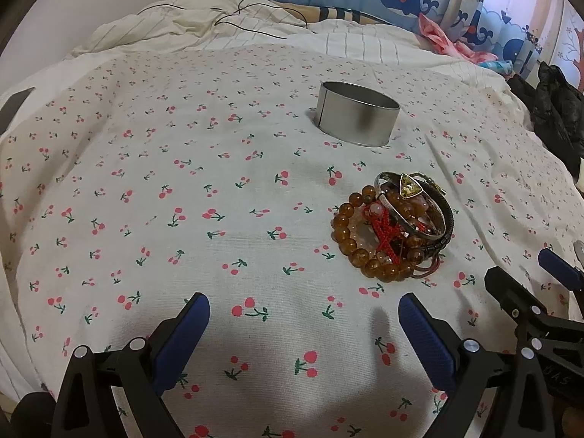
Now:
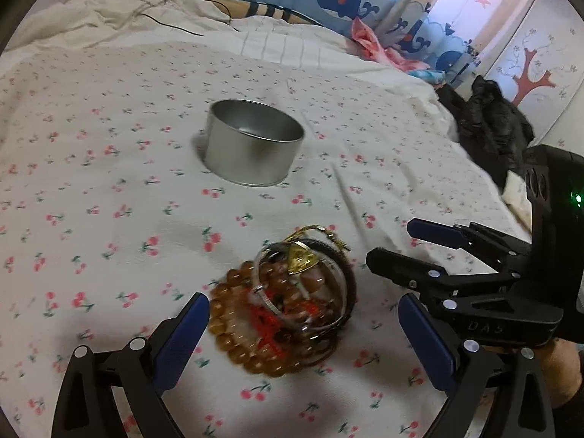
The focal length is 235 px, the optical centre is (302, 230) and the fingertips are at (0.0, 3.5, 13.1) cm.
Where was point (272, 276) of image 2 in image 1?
[389, 195]
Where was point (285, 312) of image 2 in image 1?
[402, 216]
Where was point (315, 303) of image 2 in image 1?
[421, 224]
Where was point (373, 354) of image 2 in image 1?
[469, 276]
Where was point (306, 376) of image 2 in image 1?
[414, 285]
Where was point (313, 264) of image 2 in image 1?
[419, 192]
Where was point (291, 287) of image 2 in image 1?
[403, 203]
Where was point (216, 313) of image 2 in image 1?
[341, 224]
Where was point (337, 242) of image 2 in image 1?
[435, 185]
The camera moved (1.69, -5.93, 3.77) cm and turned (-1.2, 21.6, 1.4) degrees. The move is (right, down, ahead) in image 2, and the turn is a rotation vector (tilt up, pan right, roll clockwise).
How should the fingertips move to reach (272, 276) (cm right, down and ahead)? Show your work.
In image 1: (389, 195)
Lens distortion: small
Without the rotation = (389, 195) rotated by (1.2, -21.6, -1.4) degrees = (296, 191)
Disparity in y = 191 - 276 = -85 px
Pixels from centre = 191 - 230 = -39 px
Depth = (focal length × move down - pixels from centre × move ahead) / disparity = (235 × (-5.93) - (-39) × 3.77) / (-85) = (-1393.55 - (-147.03)) / (-85) = -1246.52 / (-85) = 14.7 cm
Right of the camera = (x - centre x) × depth / focal length = (272 - 302) × 14.7 / 235 = -1.9 cm
Down from the camera = (y - centre y) × depth / focal length = (276 - 230) × 14.7 / 235 = 2.9 cm
From the fingertips = (right, down, depth) - fingertips = (-1.9, 2.9, 14.7) - (0.0, 3.5, 13.1) = (-1.9, -0.6, 1.6) cm
Between the fingers? no
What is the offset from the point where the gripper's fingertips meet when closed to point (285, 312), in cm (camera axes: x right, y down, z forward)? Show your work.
In image 1: (402, 216)
Lens distortion: small
Without the rotation = (402, 216) rotated by (1.2, -21.6, -1.4) degrees = (308, 211)
Disparity in y = 211 - 312 = -101 px
Pixels from centre = 211 - 230 = -19 px
Depth = (focal length × move down - pixels from centre × move ahead) / disparity = (235 × (-5.93) - (-19) × 3.77) / (-101) = (-1393.55 - (-71.63)) / (-101) = -1321.92 / (-101) = 13.1 cm
Right of the camera ≈ -1.0 cm
Down from the camera ≈ 4.8 cm
From the fingertips = (right, down, depth) - fingertips = (-1.0, 4.8, 13.1) - (0.0, 3.5, 13.1) = (-1.0, 1.3, 0.0) cm
Between the fingers? maybe
